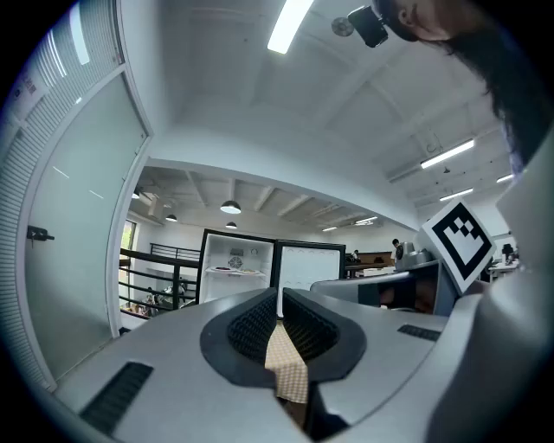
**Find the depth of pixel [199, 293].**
About 54.8 cm

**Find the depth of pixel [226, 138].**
About 163.9 cm

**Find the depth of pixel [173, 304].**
About 105.1 cm

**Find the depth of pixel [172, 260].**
About 113.9 cm

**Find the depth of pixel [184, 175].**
About 346.5 cm

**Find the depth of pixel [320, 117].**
About 197.3 cm

